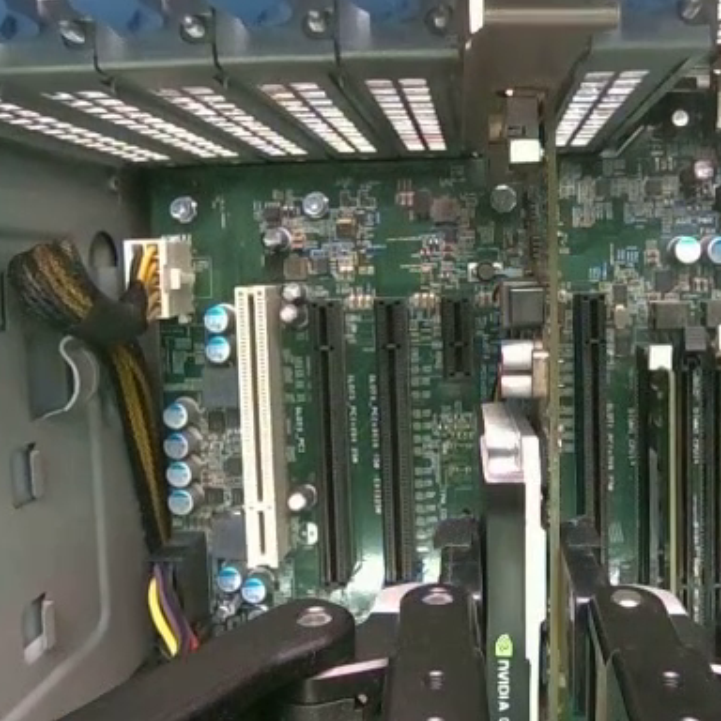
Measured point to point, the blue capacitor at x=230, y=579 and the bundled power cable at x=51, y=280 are 11.3 centimetres apart.
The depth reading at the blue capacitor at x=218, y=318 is 22.5 centimetres.
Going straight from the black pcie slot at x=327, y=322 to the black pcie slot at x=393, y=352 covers 2.2 centimetres.
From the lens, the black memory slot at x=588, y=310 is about 22.4 centimetres away.
